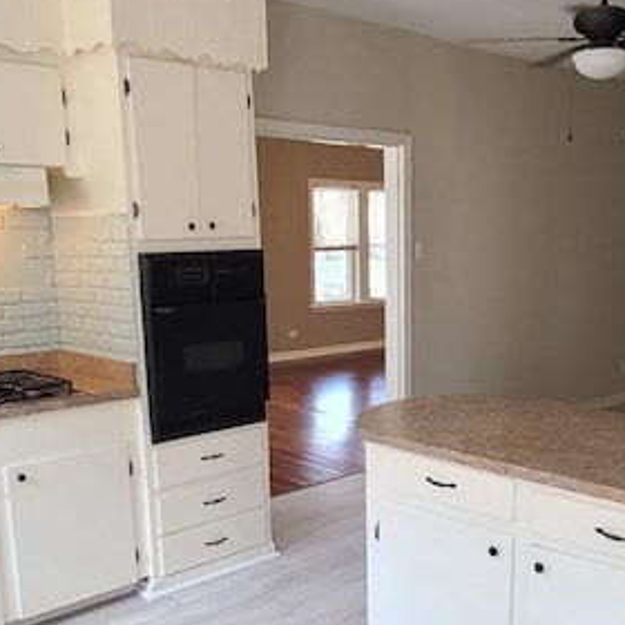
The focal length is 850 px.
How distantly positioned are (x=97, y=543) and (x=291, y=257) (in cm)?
659

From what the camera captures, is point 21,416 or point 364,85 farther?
point 364,85

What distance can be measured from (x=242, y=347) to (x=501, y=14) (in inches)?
96.0

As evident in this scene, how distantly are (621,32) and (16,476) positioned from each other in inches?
129

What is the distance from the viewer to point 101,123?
352 centimetres

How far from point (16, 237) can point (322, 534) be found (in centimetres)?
199

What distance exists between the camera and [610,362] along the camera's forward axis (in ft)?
23.4

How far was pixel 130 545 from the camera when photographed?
3538 millimetres

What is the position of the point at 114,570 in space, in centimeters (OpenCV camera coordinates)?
(-80, 106, 350)

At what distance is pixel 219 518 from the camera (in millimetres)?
3765

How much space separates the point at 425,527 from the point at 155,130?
1948 millimetres

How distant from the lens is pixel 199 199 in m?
3.65

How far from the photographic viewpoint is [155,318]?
349cm

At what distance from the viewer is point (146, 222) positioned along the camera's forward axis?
138 inches

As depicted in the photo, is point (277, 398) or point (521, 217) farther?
point (277, 398)

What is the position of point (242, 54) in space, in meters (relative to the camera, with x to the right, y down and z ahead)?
(-0.28, -1.07, 3.74)

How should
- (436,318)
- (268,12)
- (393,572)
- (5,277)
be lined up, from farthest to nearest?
(436,318)
(268,12)
(5,277)
(393,572)

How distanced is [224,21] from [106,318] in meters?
1.31

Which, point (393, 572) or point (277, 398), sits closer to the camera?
point (393, 572)

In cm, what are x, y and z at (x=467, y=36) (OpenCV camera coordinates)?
(96, -166, 530)

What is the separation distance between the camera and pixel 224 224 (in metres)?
3.74

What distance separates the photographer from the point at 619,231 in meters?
7.06

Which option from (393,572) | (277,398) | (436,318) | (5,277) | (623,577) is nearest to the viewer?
(623,577)
